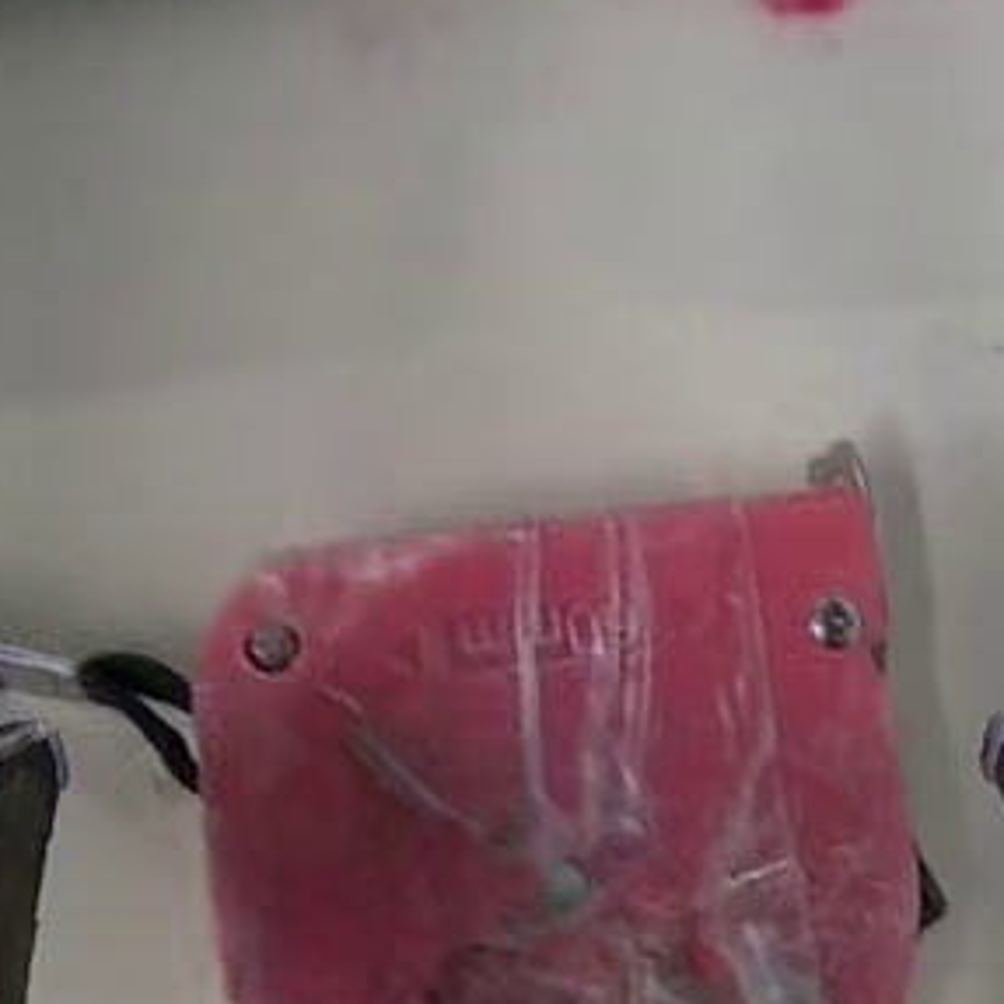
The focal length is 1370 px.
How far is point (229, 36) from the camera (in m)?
0.127
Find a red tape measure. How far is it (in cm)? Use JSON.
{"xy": [561, 851], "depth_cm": 10.4}
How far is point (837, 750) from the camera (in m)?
0.107
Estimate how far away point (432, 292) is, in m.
0.126
